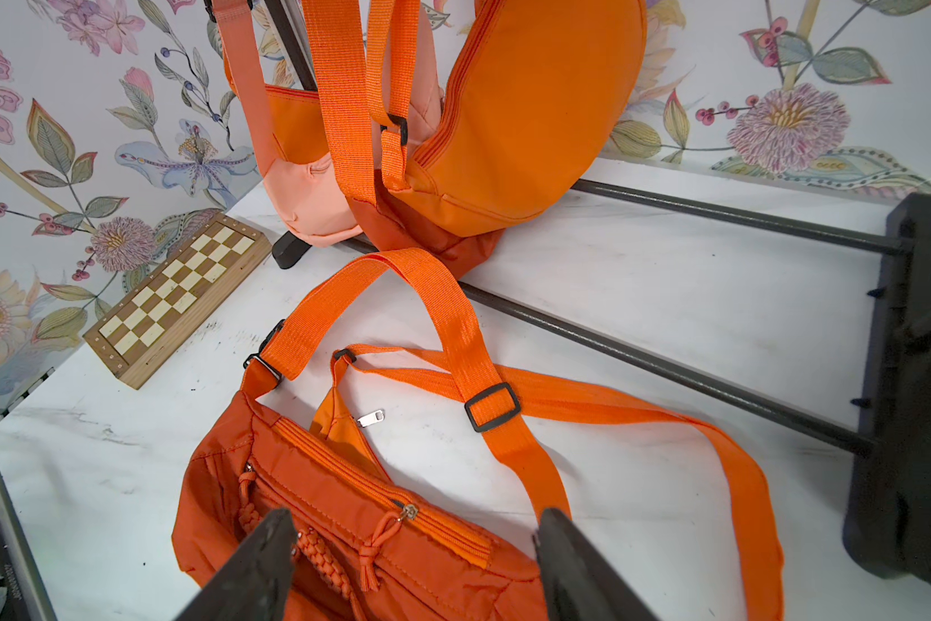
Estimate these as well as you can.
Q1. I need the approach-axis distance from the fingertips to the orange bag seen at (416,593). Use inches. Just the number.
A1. 4

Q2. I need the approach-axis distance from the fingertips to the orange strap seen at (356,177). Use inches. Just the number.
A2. 10

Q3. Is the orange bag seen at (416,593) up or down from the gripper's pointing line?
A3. down

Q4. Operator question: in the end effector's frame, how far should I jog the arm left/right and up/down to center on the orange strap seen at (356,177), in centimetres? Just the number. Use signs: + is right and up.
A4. (-5, 5)

